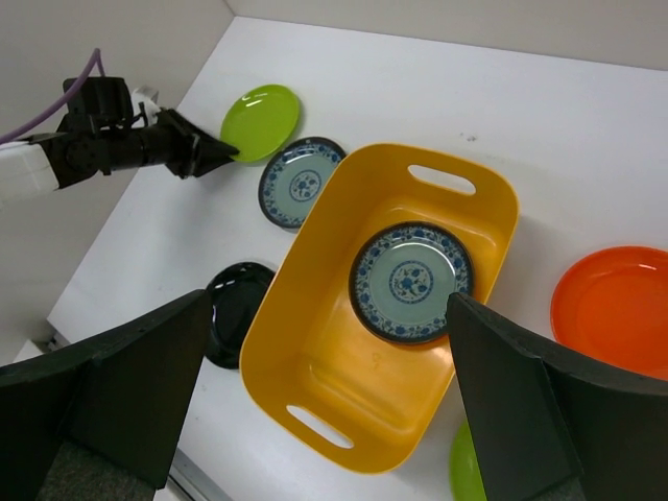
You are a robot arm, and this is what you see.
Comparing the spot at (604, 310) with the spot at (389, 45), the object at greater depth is the spot at (389, 45).
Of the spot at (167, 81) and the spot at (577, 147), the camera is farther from the spot at (167, 81).
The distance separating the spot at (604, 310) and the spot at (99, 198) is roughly 80.3 centimeters.
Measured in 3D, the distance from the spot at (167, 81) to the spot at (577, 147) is 70.6 centimeters.
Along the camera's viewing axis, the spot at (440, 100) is 57.9 centimeters out.
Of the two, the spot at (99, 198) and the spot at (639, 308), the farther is the spot at (99, 198).
